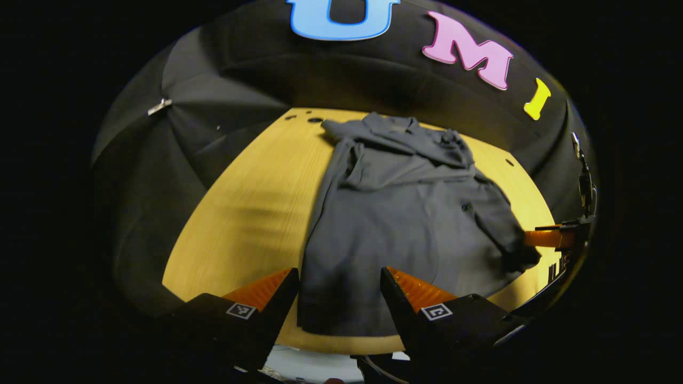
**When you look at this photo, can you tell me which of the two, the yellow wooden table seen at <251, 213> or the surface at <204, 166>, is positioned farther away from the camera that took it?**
The surface at <204, 166>

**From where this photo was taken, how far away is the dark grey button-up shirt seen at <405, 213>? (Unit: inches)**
9.8in

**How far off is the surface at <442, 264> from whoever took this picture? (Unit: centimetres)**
18.8cm

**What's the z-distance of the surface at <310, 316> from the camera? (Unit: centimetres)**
14.1cm

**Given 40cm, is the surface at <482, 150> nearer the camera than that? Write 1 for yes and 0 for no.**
0

